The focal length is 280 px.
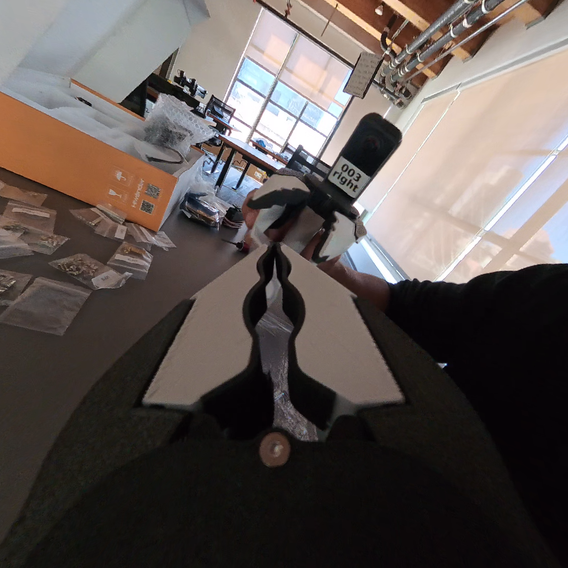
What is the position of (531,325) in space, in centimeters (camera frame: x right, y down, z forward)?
(26.7, 4.3, 30.7)

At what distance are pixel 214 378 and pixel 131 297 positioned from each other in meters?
0.244

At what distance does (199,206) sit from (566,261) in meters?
1.984

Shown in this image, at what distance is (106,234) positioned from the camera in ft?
1.077

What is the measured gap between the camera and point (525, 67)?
8.652 ft

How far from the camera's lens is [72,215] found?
1.063ft

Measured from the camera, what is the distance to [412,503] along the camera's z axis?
47 mm

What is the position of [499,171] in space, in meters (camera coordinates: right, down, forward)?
(1.805, -0.959, 2.314)

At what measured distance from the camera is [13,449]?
14.7cm

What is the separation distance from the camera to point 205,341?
7.9cm

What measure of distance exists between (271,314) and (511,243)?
2.197 metres

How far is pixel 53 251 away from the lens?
0.264 meters

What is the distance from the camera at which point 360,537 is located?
4.4 cm

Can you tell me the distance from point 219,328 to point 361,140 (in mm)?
257

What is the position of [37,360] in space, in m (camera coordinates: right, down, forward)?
(-0.165, 0.050, 0.185)

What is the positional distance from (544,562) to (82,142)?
44.9 cm

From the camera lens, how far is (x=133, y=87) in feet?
1.814

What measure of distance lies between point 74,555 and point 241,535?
0.024 m
